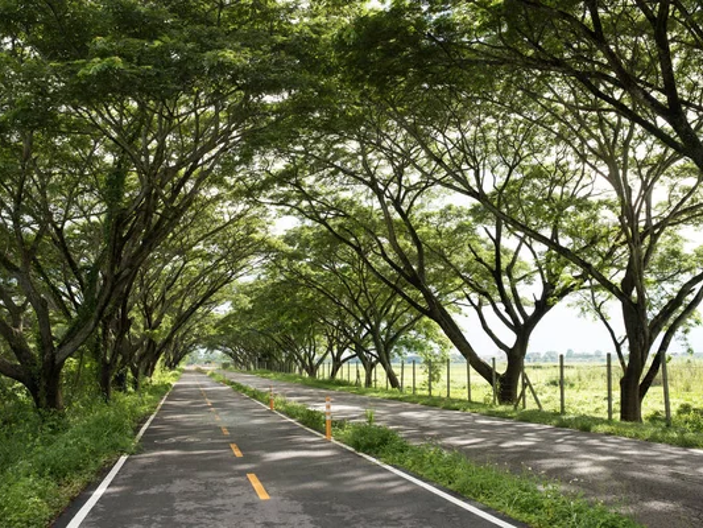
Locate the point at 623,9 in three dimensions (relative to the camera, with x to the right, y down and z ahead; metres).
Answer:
(5.57, -5.21, 12.72)

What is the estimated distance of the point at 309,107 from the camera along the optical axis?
1529 centimetres

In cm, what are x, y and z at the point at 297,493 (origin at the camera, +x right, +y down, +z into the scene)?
(-75, 316, 847)

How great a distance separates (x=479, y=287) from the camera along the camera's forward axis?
96.5ft

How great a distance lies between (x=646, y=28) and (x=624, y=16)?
1.92ft

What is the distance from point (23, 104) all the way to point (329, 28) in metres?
6.55

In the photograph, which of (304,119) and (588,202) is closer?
(304,119)

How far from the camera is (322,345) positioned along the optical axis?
229 ft

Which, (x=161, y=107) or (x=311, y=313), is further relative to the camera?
(x=311, y=313)

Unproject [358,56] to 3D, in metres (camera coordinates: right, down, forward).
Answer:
(0.13, -4.06, 12.03)

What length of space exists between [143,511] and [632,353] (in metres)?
16.2

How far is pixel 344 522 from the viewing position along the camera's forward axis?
690 centimetres

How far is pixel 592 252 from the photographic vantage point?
21710 millimetres

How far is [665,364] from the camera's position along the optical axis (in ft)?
56.3

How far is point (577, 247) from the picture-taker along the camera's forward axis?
21.6 m

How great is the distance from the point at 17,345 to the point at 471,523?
13.9 metres

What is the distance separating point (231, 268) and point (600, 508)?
28.6 m

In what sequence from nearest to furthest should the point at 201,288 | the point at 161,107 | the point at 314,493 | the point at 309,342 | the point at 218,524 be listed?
the point at 218,524
the point at 314,493
the point at 161,107
the point at 201,288
the point at 309,342

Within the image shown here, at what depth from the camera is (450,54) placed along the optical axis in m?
12.8

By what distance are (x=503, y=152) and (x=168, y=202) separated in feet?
40.2

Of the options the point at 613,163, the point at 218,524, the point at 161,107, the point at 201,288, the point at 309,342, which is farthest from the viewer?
the point at 309,342

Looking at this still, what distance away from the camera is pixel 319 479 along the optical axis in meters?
9.34
